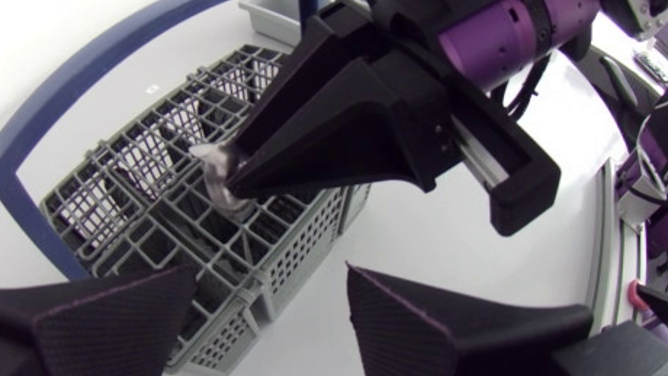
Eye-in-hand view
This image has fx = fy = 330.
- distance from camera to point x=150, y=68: 431 mm
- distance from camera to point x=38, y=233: 93 mm
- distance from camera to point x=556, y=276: 290 mm
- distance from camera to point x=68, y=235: 142 mm
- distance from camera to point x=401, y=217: 315 mm
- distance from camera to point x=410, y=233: 306 mm
